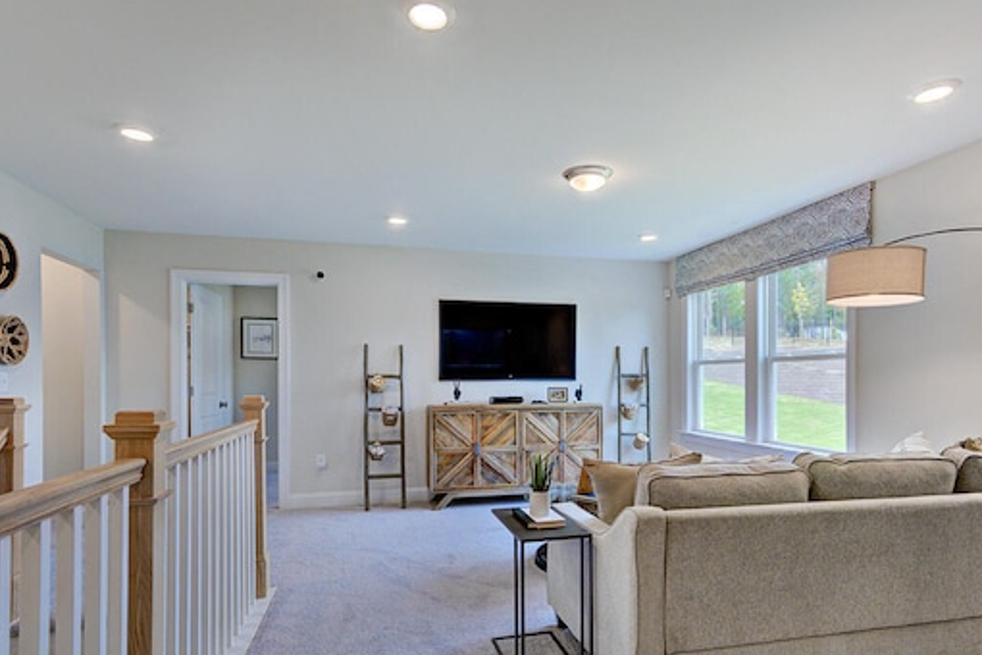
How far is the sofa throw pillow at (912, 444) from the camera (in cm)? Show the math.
Edges: (891, 450), (934, 450)
Actual size ~ 23.0 cm
Size in the image = 934 - 891 = 43 px
Focal length ~ 580 px
Depth = focal length * actual size / size in the image = 580 * 23.0 / 43 = 310.2 cm
